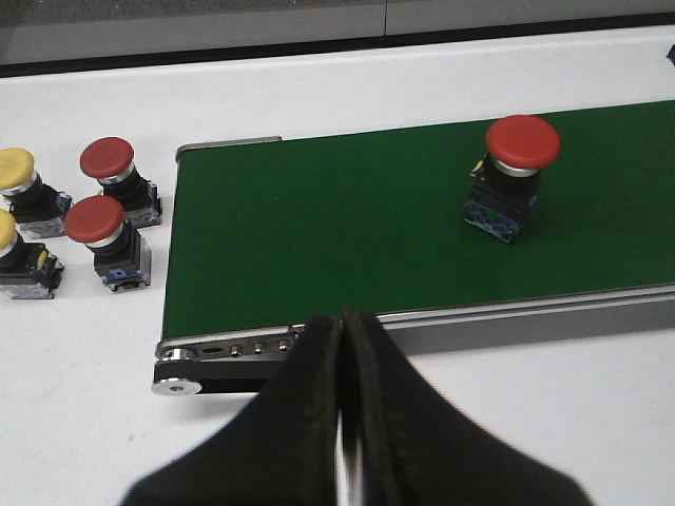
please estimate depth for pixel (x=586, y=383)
~350 millimetres.
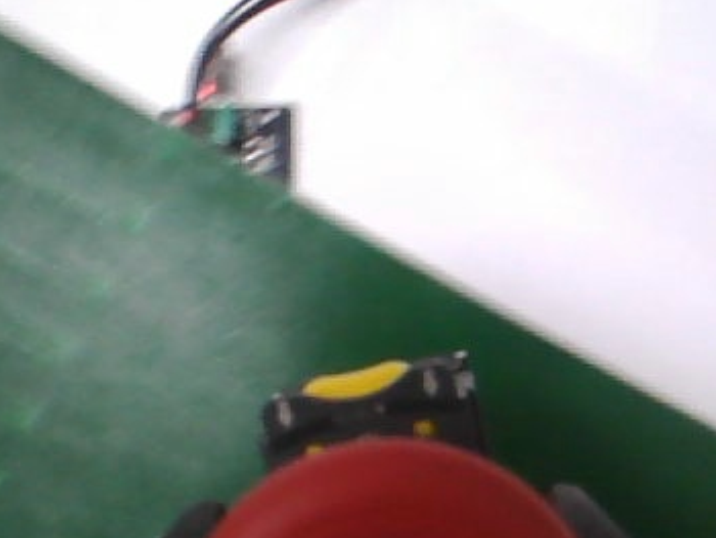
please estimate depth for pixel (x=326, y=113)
~271 millimetres.
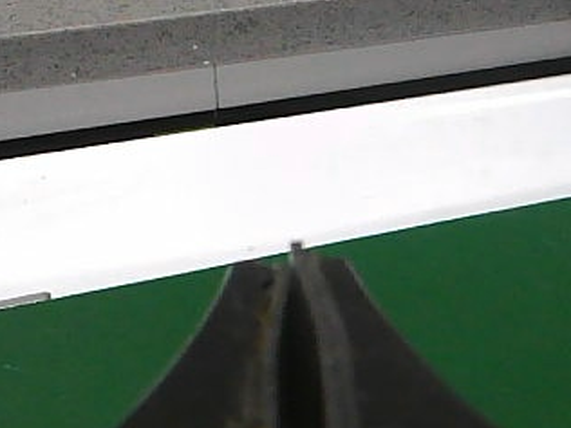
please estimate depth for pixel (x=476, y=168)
~579 millimetres.
